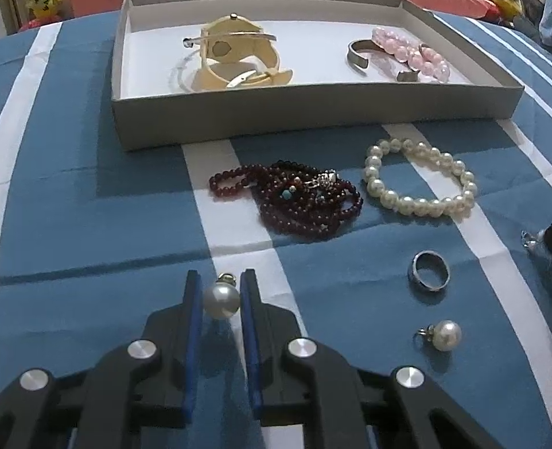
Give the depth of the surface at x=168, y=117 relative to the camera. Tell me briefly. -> It's about 17.0 centimetres away.
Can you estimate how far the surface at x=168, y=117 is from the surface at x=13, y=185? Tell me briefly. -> They're about 9.8 centimetres apart.
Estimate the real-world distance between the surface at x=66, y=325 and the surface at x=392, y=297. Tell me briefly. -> It's about 13.8 centimetres.
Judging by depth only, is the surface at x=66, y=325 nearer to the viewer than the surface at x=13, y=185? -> yep
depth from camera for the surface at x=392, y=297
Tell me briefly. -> 14.9 centimetres from the camera.
